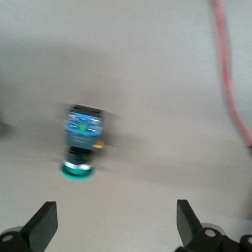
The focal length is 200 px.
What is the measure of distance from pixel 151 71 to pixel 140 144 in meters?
0.09

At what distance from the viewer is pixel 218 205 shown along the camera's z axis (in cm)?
28.4

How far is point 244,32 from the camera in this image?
0.668 feet

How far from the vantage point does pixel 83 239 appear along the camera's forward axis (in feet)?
1.01

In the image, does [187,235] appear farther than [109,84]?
No

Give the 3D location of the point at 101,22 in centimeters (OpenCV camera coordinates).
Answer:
(-2.4, -10.2, 20.1)

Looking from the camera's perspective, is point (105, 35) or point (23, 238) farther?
point (105, 35)

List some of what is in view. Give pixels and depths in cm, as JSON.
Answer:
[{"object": "green-capped button", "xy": [82, 141], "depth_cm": 21.8}]

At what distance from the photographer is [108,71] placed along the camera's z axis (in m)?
0.22

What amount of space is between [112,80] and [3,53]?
11.4cm

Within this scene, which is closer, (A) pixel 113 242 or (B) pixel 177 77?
(B) pixel 177 77

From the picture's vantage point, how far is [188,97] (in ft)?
0.75

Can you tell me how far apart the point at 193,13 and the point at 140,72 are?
0.08 m

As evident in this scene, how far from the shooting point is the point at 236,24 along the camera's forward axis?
0.20 meters

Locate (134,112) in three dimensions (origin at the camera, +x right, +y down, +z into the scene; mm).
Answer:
(10, -15, 235)

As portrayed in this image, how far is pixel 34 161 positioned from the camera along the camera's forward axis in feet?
0.85

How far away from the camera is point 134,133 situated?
24.4 cm

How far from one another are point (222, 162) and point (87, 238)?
0.23 m
